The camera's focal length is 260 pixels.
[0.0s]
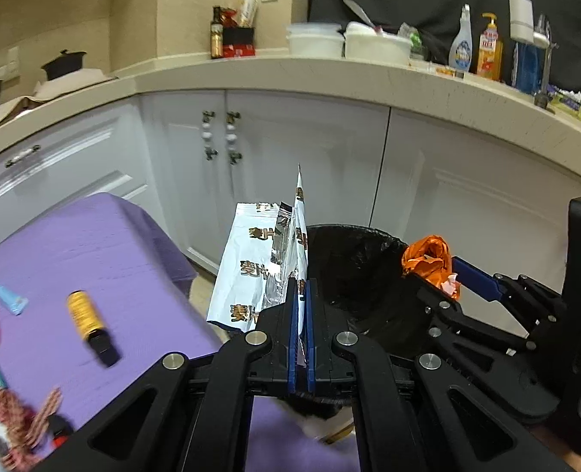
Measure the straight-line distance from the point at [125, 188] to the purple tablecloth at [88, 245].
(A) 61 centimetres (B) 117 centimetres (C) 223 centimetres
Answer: A
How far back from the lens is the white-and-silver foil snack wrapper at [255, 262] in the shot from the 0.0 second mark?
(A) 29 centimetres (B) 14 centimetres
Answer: B
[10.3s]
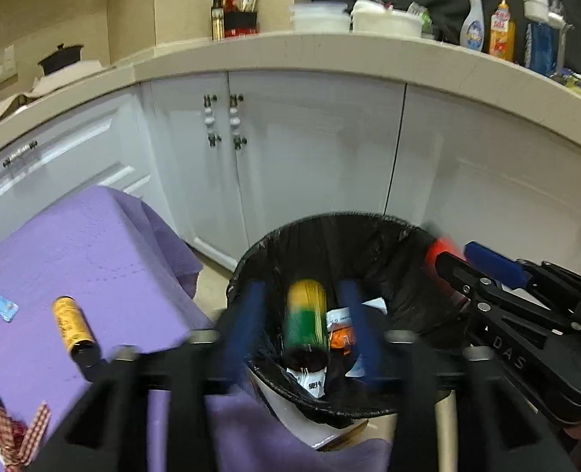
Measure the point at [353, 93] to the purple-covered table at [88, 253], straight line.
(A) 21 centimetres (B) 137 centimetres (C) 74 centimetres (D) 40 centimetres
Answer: D
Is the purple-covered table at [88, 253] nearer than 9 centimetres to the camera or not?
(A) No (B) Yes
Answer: A
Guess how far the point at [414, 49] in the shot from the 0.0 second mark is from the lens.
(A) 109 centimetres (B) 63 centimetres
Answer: B
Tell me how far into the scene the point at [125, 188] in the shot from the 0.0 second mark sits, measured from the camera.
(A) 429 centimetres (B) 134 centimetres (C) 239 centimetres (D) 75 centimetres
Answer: D
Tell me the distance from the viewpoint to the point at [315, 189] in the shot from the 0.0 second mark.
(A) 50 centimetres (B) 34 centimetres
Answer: A
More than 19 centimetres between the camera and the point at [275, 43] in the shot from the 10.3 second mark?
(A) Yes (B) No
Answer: A
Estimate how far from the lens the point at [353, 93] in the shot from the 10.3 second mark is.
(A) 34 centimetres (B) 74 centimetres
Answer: A
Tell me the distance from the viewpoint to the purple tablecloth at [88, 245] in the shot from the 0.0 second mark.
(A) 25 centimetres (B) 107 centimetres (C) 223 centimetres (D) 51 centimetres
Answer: A
